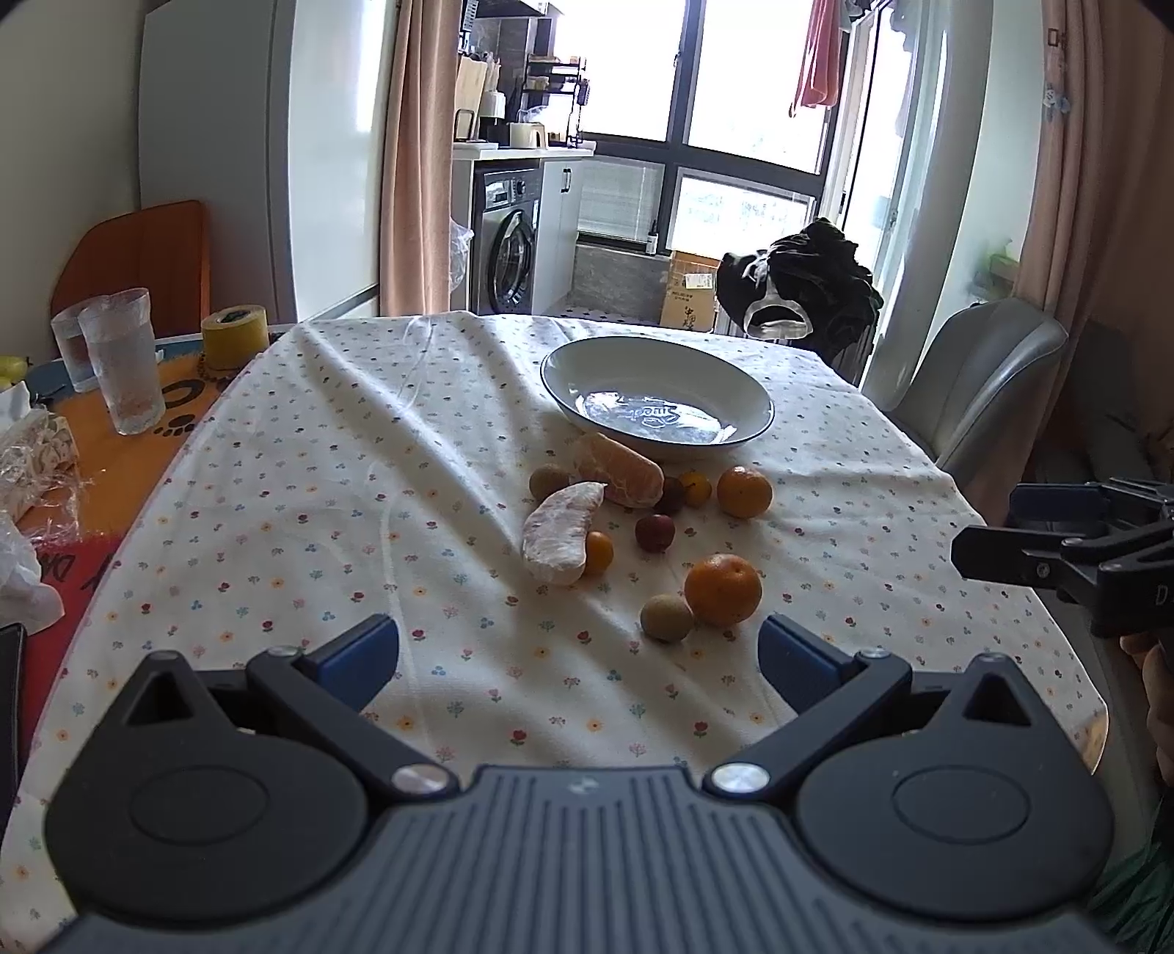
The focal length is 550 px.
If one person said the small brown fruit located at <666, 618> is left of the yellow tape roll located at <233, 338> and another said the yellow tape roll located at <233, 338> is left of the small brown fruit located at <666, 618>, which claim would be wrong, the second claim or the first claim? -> the first claim
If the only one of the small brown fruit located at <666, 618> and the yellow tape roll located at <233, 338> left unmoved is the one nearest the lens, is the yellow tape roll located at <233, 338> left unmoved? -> no
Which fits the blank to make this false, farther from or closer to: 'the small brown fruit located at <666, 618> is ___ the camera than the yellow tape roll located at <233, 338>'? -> farther from
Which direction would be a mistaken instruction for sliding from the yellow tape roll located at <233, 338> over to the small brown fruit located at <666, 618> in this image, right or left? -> left
